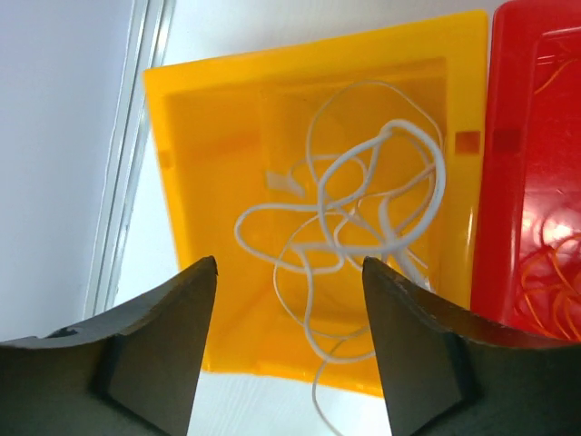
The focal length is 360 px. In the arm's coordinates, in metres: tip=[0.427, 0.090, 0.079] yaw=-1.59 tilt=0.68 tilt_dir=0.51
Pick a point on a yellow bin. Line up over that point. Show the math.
Yellow bin: pixel (204, 181)
Where the gripper would land: (331, 223)
Gap right in the image ≈ -0.054 m
Gap up in the image ≈ 0.028 m
Image right, in the arm's axes = (cos(yaw), sin(yaw)) = (cos(-1.59), sin(-1.59)) = (-0.019, -1.000)
Image up, in the arm's axes = (-sin(yaw), cos(yaw)) = (1.000, -0.019)
Move = gap right · image right + gap up · image up = -0.054 · (-0.019, -1.000) + 0.028 · (1.000, -0.019) = (0.029, 0.053) m
Goal = tip + move = (0.427, 0.090) + (0.029, 0.053) = (0.456, 0.143) m
Distance to move = √(0.029² + 0.053²) = 0.060 m
Lined up before the move (within 0.02 m)? 0.060 ≥ 0.02, so no
